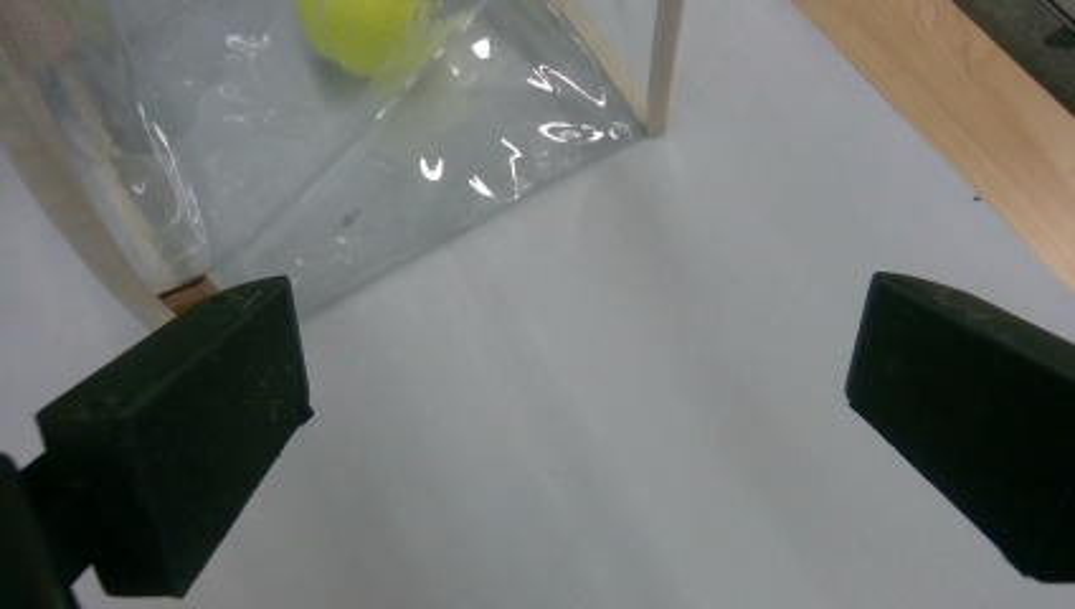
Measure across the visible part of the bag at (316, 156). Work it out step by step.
Real size ≈ 21.1 cm
Endpoints: (51, 156), (602, 156)
Size in pixels = 602 - 51 = 551 px
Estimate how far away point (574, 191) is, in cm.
27.2
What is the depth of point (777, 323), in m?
0.25
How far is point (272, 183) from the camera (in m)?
0.28
